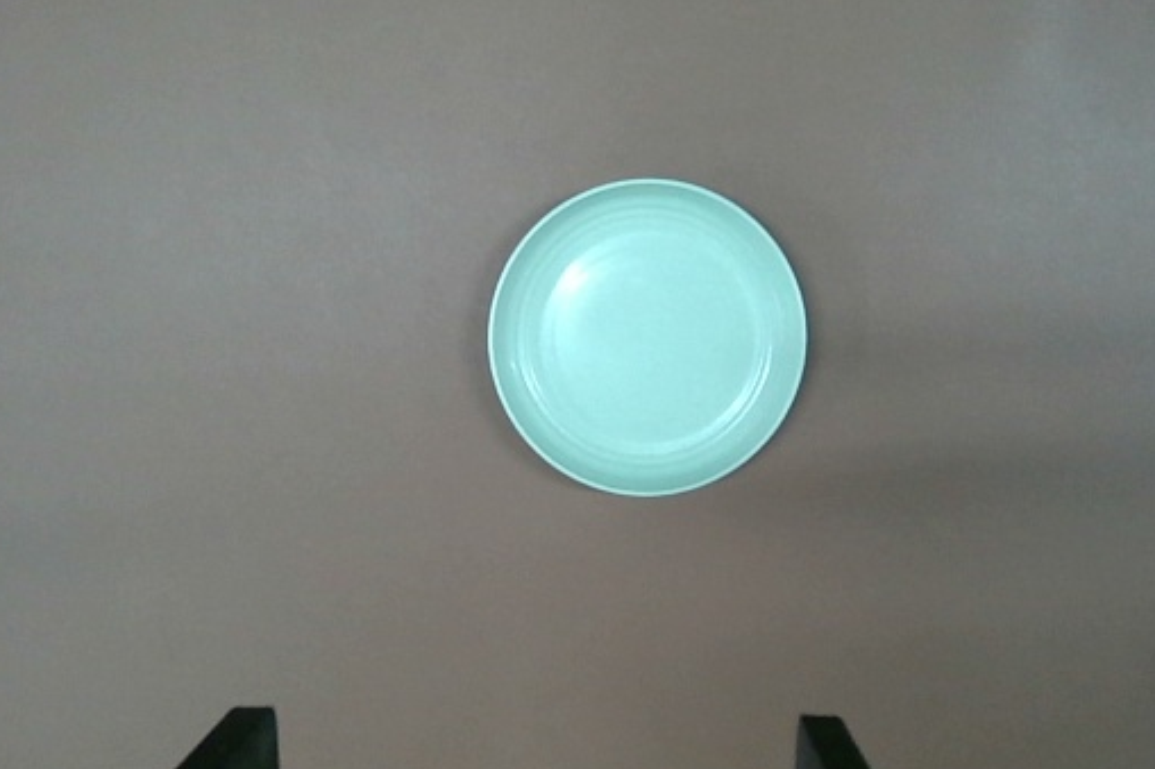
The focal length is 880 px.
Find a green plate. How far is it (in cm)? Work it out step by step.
Location: (645, 336)
Endpoints: (486, 337), (806, 337)
Apparent span = 806 - 486 = 320 px
Physical span ≈ 20.2 cm
Distance = focal length * physical span / apparent span = 880 * 20.2 / 320 = 55.5 cm
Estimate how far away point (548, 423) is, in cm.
57.7
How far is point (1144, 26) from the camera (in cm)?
53.9
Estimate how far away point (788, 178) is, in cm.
56.0
